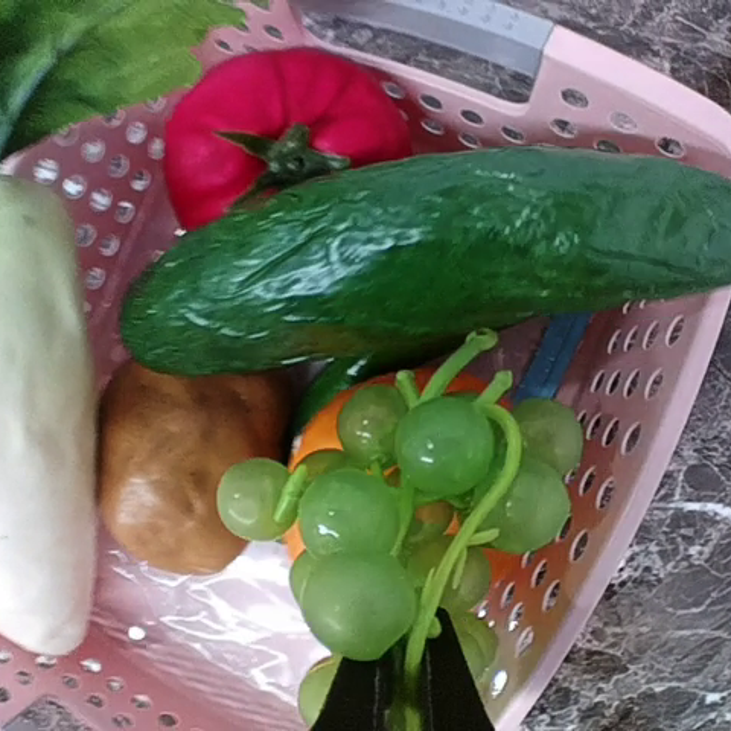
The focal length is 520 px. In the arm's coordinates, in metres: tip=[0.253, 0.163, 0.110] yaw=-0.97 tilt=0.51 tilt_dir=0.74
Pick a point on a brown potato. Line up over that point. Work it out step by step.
Brown potato: at (174, 433)
Where the gripper would land: (425, 518)
Gap right in the image ≈ -0.071 m
Gap up in the image ≈ 0.036 m
Image right, in the arm's axes = (cos(yaw), sin(yaw)) = (cos(-0.97), sin(-0.97)) = (0.565, -0.825)
Image up, in the arm's axes = (-sin(yaw), cos(yaw)) = (0.825, 0.565)
Move = gap right * image right + gap up * image up = -0.071 * (0.565, -0.825) + 0.036 * (0.825, 0.565) = (-0.010, 0.079) m
New position = tip + move = (0.253, 0.163) + (-0.010, 0.079) = (0.243, 0.242) m
Length of the move = sqrt((-0.010)^2 + 0.079^2) = 0.080 m
Lined up before the move (within 0.02 m)? 0.080 >= 0.02, so no
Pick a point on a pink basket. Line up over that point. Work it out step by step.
Pink basket: at (640, 358)
Where the gripper would land: (425, 518)
Gap right in the image ≈ 0.064 m
Gap up in the image ≈ 0.056 m
Image right, in the arm's axes = (cos(yaw), sin(yaw)) = (cos(-0.97), sin(-0.97)) = (0.565, -0.825)
Image up, in the arm's axes = (-sin(yaw), cos(yaw)) = (0.825, 0.565)
Move = gap right * image right + gap up * image up = 0.064 * (0.565, -0.825) + 0.056 * (0.825, 0.565) = (0.082, -0.021) m
New position = tip + move = (0.253, 0.163) + (0.082, -0.021) = (0.335, 0.142) m
Length of the move = sqrt(0.082^2 + (-0.021)^2) = 0.085 m
Lined up before the move (within 0.02 m)? 0.085 >= 0.02, so no
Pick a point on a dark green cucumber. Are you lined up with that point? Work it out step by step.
Dark green cucumber: at (393, 258)
Where the gripper would land: (425, 518)
Gap right in the image ≈ -0.001 m
Gap up in the image ≈ 0.071 m
Image right, in the arm's axes = (cos(yaw), sin(yaw)) = (cos(-0.97), sin(-0.97)) = (0.565, -0.825)
Image up, in the arm's axes = (-sin(yaw), cos(yaw)) = (0.825, 0.565)
Move = gap right * image right + gap up * image up = -0.001 * (0.565, -0.825) + 0.071 * (0.825, 0.565) = (0.058, 0.041) m
New position = tip + move = (0.253, 0.163) + (0.058, 0.041) = (0.311, 0.204) m
Length of the move = sqrt(0.058^2 + 0.041^2) = 0.071 m
Lined up (within 0.02 m)? 0.071 >= 0.02, so no
